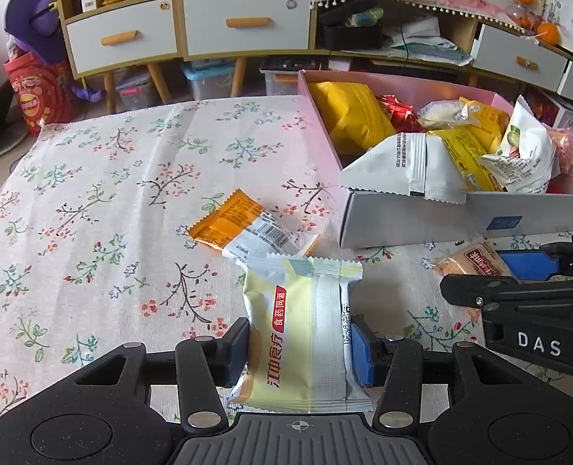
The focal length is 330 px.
Question: Compute the depth of the pale yellow-and-white packet at pixel (300, 336) in camera coordinates. I need it in metres.
Answer: Depth: 0.139 metres.

Question: Which is closer to where the photo was taken from, the orange-and-white sachet at pixel (247, 227) or the spot at pixel (213, 91)?
Answer: the orange-and-white sachet at pixel (247, 227)

Question: Between the spot at pixel (197, 110) and the spot at pixel (39, 361), which is at greater depth?
Answer: the spot at pixel (197, 110)

Question: How far from the camera would you say the spot at pixel (337, 321) is? I need it in metres.
Answer: 0.142 metres or so.

